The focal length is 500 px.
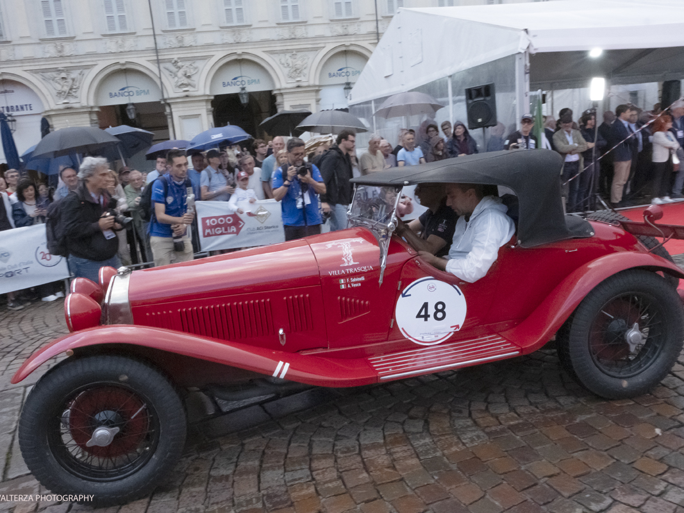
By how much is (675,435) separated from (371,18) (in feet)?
63.8

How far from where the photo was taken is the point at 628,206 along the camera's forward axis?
930 centimetres

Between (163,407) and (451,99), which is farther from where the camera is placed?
(451,99)

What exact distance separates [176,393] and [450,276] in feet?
5.76

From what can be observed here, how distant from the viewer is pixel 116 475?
8.86 feet

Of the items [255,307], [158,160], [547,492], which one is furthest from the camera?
[158,160]

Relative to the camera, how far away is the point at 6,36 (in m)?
17.1

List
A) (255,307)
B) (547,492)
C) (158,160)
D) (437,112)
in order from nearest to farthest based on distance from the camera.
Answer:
(547,492), (255,307), (158,160), (437,112)

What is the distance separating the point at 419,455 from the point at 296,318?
1068mm

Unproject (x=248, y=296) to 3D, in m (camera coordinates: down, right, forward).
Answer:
(0.24, -0.56, 3.01)

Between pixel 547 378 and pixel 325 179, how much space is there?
4.09m

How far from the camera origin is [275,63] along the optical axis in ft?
62.5

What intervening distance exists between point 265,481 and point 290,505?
27 cm

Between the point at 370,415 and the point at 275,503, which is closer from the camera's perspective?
the point at 275,503

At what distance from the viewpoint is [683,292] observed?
12.0ft

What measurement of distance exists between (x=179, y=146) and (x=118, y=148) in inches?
45.9

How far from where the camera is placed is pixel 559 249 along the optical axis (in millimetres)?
3317

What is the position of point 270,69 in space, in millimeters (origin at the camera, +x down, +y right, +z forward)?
(-7153, -2753, 19193)

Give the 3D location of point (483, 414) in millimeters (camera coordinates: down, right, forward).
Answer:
(1017, 907, 3249)

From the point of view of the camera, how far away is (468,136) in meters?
9.23

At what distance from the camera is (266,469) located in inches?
114

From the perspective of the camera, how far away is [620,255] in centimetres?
324

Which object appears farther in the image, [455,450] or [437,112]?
[437,112]
